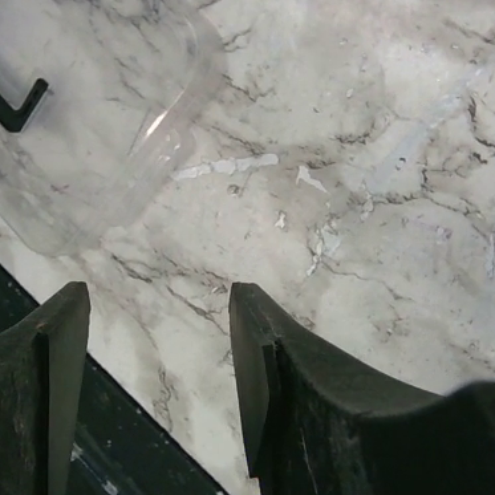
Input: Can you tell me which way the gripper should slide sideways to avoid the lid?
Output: right
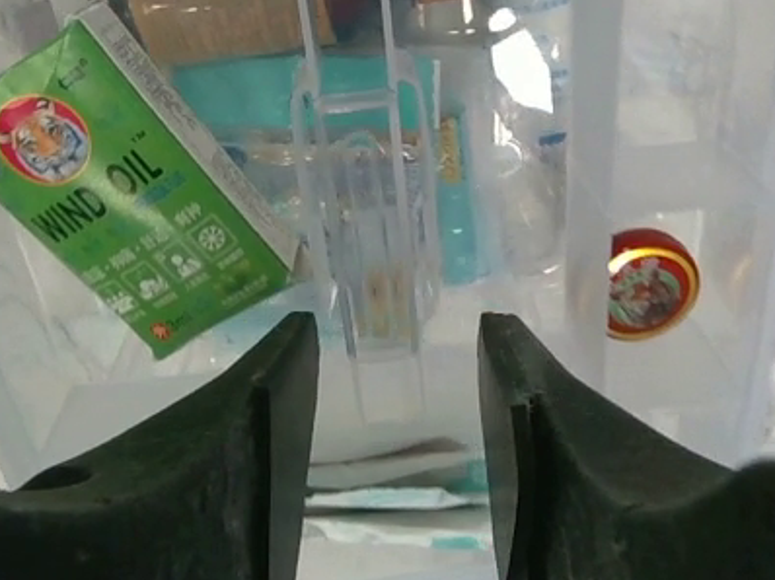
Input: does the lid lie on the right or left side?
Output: right
